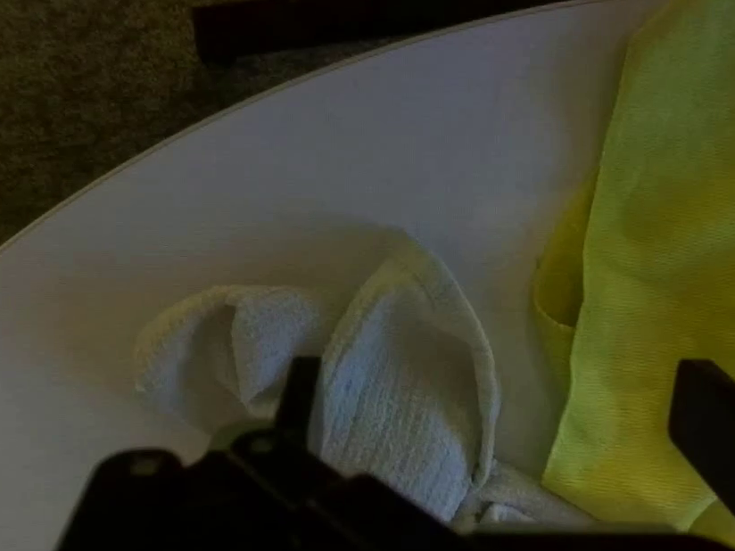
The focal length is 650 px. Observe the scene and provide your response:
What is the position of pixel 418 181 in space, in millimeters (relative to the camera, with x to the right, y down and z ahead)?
(25, -47, 324)

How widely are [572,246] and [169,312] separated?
0.206m

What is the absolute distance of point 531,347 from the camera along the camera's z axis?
0.340 m

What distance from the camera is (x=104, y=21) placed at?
1.065 meters

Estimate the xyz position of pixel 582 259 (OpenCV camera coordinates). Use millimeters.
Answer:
(107, -8, 326)

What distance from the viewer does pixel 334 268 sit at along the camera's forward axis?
0.333 m

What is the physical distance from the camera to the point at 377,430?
13.69 inches

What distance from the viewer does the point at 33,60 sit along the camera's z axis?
1075 mm

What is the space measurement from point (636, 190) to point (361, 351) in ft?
0.519

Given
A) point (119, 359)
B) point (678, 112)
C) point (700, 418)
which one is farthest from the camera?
point (119, 359)

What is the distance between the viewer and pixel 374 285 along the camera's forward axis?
330 mm

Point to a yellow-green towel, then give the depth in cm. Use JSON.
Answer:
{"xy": [703, 259], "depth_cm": 31.7}

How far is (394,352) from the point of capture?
1.111 feet

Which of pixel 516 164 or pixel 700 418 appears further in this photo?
pixel 516 164

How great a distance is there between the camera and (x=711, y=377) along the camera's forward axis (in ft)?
0.467

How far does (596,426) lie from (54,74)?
105.5cm

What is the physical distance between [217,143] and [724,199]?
24.5 centimetres

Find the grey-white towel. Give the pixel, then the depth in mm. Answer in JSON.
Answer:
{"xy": [408, 383], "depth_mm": 343}

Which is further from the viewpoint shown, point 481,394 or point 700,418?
point 481,394
